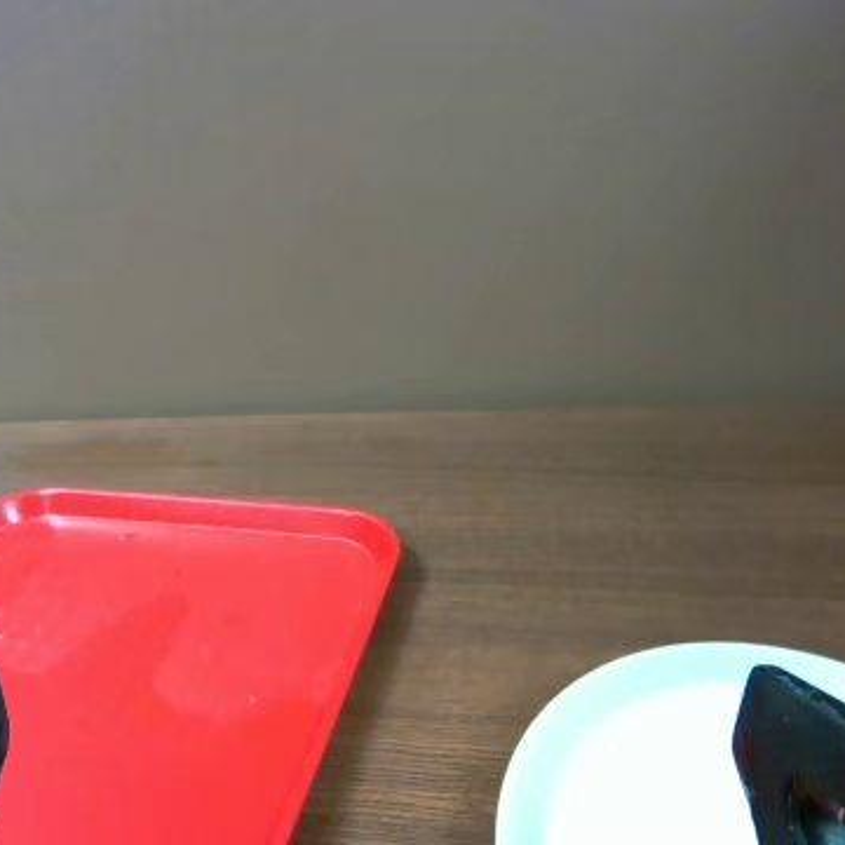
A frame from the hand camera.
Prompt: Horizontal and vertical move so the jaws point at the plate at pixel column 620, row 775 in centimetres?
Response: The move is 9.4 cm to the right and 17.2 cm down.

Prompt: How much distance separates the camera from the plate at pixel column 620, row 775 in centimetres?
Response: 28.8 cm.

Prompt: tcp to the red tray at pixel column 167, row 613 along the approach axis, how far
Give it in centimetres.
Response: Roughly 25.8 cm ahead of the tips.

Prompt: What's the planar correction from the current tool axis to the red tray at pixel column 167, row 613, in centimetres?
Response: In the tool frame, pointing the fingers straight at the red tray at pixel column 167, row 613 calls for a shift of 11.2 cm to the left and 19.5 cm down.

